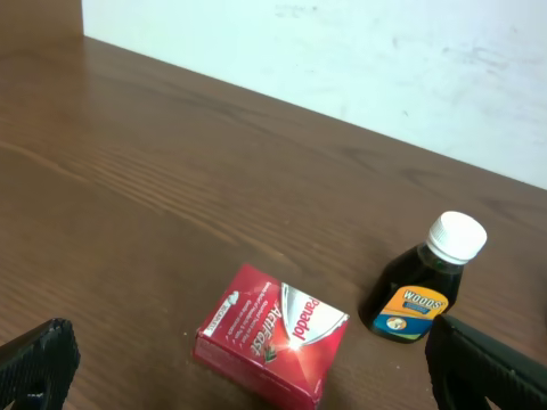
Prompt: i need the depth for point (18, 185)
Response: 333 millimeters.

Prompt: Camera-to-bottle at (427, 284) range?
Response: 261 millimeters.

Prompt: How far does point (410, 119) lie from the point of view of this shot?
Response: 585 millimeters.

